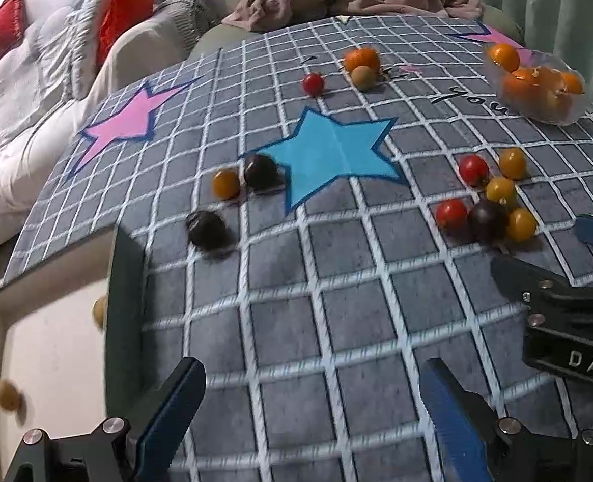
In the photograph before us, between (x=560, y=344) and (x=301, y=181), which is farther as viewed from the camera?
(x=301, y=181)

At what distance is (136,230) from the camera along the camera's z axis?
236 mm

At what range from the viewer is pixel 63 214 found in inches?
11.42

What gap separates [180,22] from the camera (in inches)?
31.73

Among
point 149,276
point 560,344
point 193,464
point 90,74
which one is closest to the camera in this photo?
point 560,344

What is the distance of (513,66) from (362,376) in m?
0.321

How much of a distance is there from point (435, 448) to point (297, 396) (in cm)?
7.2

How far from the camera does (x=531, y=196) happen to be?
0.585 ft

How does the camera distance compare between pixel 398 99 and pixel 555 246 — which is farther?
pixel 398 99

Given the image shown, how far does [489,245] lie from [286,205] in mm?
134

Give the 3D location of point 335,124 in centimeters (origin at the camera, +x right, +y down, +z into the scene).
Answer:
(3.3, -10.3, 26.0)

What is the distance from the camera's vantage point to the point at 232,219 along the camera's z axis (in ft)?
0.715

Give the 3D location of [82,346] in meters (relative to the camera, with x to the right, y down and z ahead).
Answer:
(-0.155, 0.070, 0.177)

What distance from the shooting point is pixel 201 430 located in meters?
0.135

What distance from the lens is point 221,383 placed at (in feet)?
0.489

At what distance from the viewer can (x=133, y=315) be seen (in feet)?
0.570

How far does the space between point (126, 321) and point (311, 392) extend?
0.381 ft

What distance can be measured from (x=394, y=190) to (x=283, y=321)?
11.3cm

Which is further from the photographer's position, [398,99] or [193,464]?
[398,99]

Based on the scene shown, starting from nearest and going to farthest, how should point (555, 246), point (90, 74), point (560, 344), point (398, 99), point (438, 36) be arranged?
point (560, 344)
point (555, 246)
point (398, 99)
point (438, 36)
point (90, 74)

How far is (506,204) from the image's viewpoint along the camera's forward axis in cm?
16.6

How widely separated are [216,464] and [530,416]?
0.161 m

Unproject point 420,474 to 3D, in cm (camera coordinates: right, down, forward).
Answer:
(5.5, 10.4, 10.4)
